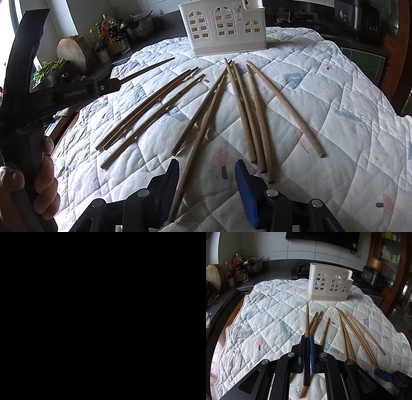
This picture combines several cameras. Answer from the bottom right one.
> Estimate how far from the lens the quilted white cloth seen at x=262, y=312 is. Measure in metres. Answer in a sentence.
The camera sees the quilted white cloth seen at x=262, y=312 at a depth of 0.266 metres.
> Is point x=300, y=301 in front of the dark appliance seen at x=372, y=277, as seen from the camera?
yes
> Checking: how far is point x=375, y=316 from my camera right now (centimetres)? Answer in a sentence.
Seen from the camera, point x=375, y=316 lies at a depth of 32.3 centimetres.
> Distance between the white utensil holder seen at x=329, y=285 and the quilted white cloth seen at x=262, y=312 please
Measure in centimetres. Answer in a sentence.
Taking depth into account, the white utensil holder seen at x=329, y=285 and the quilted white cloth seen at x=262, y=312 are 26.8 centimetres apart.
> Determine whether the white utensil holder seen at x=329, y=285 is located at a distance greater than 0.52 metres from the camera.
no
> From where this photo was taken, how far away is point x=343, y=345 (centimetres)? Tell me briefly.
Point x=343, y=345 has a depth from the camera of 20.0 centimetres.
